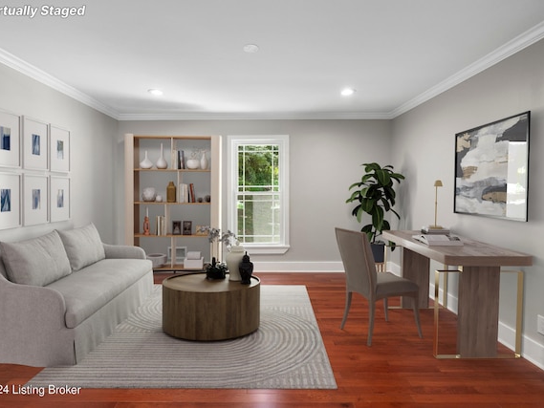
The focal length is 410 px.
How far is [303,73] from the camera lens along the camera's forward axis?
13.5 feet

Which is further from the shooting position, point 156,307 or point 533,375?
point 156,307

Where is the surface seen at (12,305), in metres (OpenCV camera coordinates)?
(-1.87, 0.73, 2.99)

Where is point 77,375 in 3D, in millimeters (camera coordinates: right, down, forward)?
(-1305, 1158, 2771)

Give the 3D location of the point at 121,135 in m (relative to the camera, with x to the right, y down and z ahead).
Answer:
(-2.30, -1.06, 6.31)

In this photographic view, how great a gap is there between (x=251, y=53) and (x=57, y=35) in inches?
59.6

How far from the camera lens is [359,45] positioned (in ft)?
10.9

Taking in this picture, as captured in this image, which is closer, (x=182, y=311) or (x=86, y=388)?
(x=86, y=388)

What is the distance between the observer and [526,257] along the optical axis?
2884mm

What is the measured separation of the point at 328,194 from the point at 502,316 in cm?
325

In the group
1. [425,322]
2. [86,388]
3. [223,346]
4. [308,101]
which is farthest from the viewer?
[308,101]

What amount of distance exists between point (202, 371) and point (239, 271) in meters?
1.06

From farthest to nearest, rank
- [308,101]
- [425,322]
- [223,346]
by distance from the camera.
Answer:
1. [308,101]
2. [425,322]
3. [223,346]

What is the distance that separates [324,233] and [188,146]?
2499 mm

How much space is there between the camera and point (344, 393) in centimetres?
255

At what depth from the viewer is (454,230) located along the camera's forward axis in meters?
4.26

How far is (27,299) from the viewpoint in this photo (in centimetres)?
297

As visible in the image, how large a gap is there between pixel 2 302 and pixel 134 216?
3011 millimetres

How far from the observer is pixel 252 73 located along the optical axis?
413 cm

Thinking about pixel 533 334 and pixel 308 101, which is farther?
pixel 308 101

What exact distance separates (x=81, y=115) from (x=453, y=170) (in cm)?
440

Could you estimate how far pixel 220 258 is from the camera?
6.05 m

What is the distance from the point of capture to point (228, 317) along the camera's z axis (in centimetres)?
338
